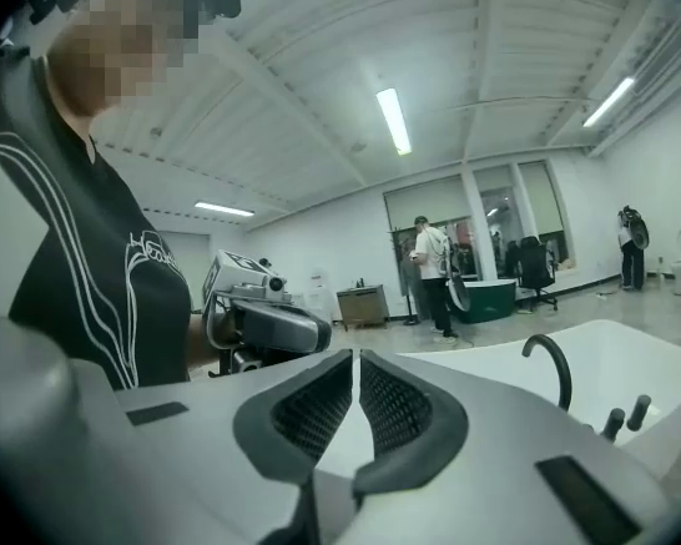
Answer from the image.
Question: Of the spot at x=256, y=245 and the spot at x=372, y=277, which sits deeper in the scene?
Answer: the spot at x=256, y=245

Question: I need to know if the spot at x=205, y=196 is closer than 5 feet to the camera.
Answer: no

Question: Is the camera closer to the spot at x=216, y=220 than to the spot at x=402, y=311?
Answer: no

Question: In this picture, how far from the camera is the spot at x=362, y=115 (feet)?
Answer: ~6 feet

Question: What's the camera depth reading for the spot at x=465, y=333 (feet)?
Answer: ~7 feet

